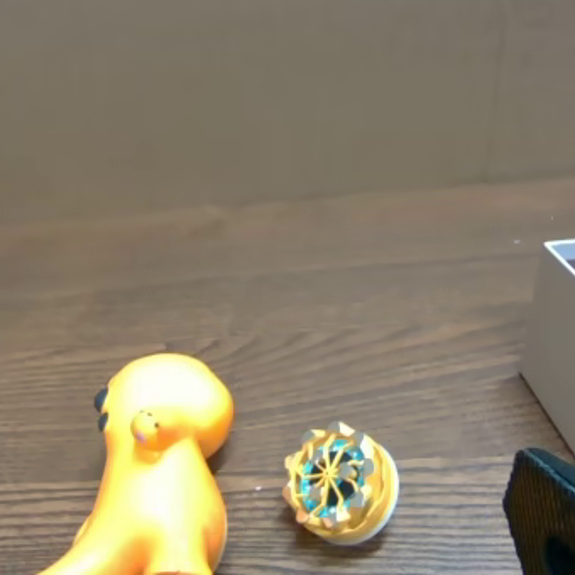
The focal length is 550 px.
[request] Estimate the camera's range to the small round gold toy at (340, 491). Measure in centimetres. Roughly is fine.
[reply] 25 cm.
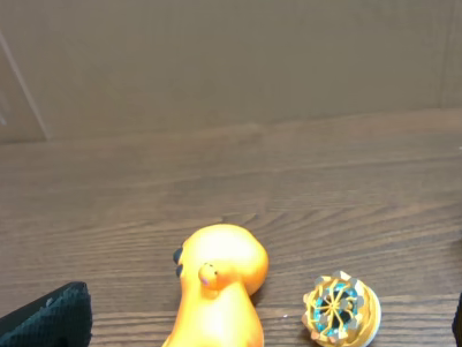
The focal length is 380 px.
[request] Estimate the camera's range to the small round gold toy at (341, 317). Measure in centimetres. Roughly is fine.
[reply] 25 cm.
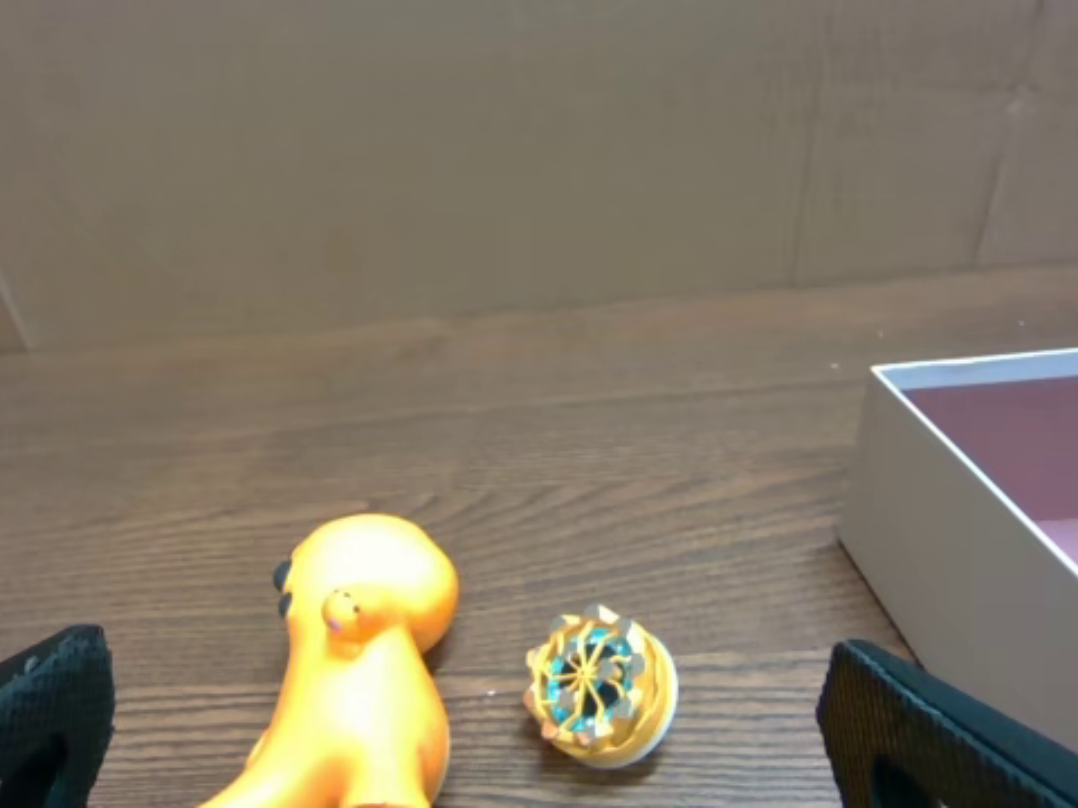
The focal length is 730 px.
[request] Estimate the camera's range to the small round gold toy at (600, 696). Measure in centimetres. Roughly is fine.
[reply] 25 cm.
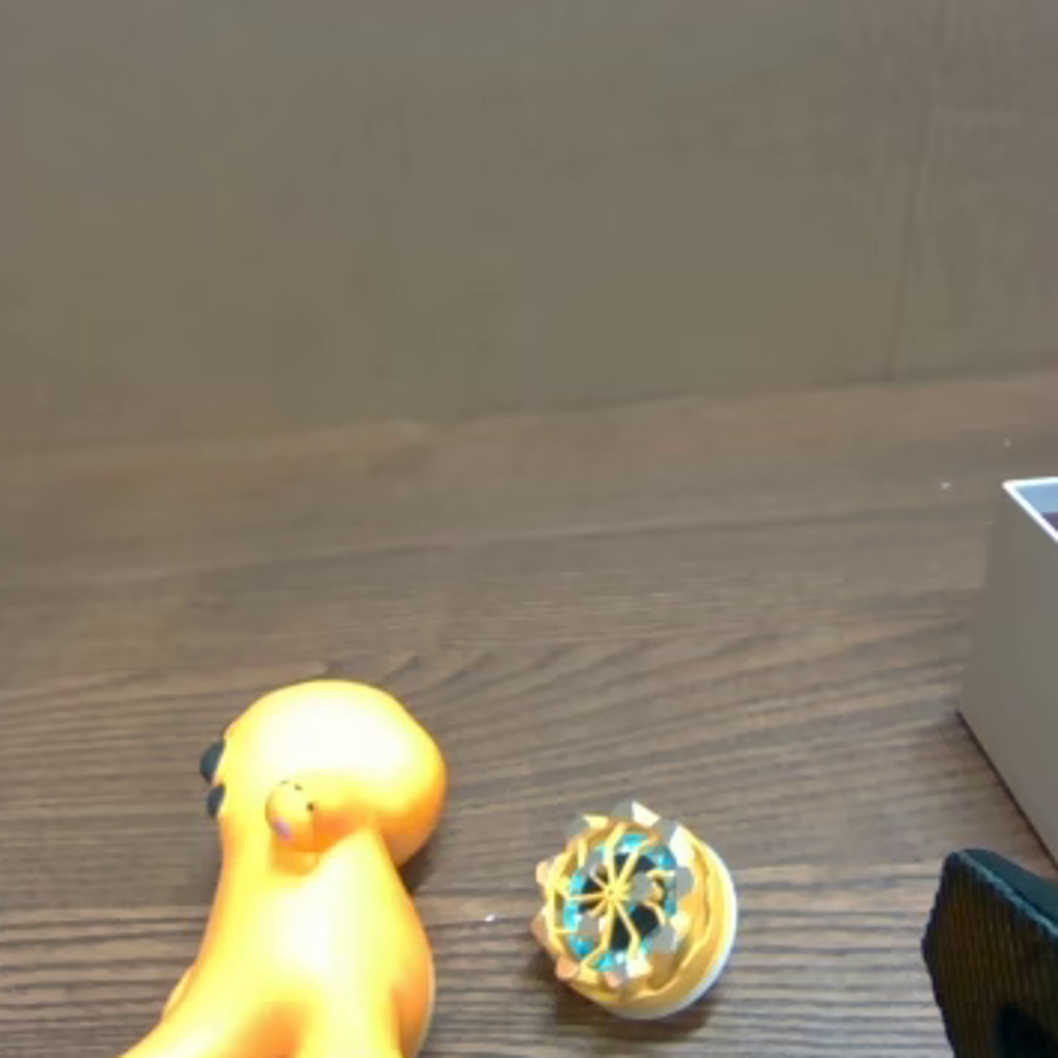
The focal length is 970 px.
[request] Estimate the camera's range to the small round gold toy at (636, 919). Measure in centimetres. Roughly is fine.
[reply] 25 cm.
